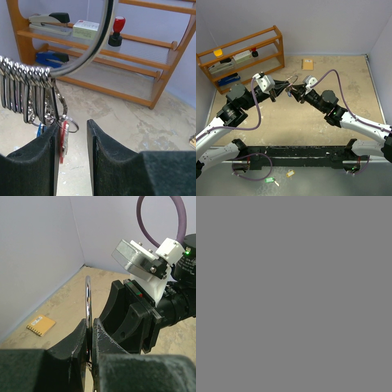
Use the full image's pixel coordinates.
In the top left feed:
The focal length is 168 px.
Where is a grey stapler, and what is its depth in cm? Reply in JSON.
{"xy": [48, 20], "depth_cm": 53.9}
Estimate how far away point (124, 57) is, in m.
0.456
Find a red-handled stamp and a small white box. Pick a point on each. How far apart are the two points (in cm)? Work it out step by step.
Red-handled stamp: at (117, 30), depth: about 47.5 cm
Small white box: at (86, 29), depth: about 50.9 cm
Gap in the image plane: about 9.0 cm
Depth gap = 50.9 - 47.5 = 3.4 cm
Total distance = sqrt(gap in the image plane^2 + depth gap^2) = sqrt(9.0^2 + 3.4^2) = 9.6 cm
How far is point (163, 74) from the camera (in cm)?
48.6
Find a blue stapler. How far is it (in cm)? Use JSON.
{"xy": [51, 57], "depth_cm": 65.0}
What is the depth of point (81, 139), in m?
0.460
